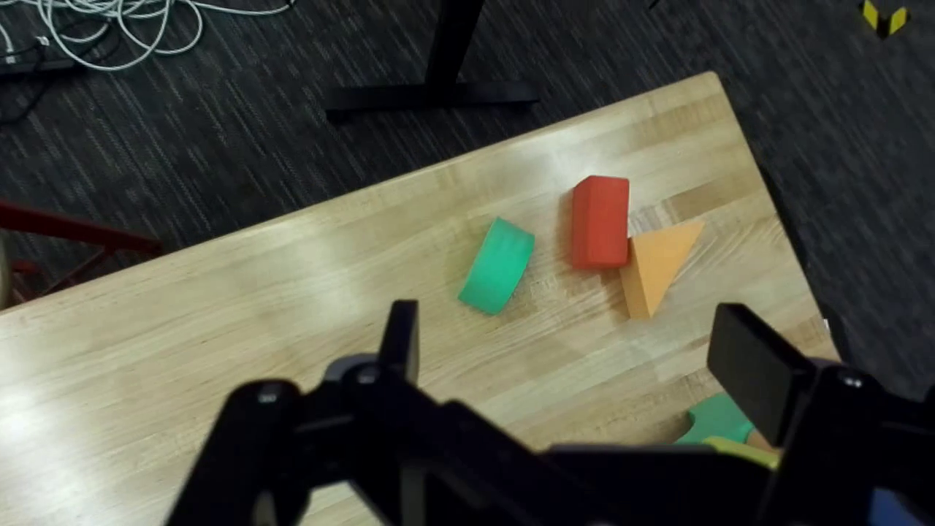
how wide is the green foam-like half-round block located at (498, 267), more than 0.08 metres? No.
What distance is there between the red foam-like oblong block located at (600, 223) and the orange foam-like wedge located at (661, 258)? That's roughly 0.062 metres.
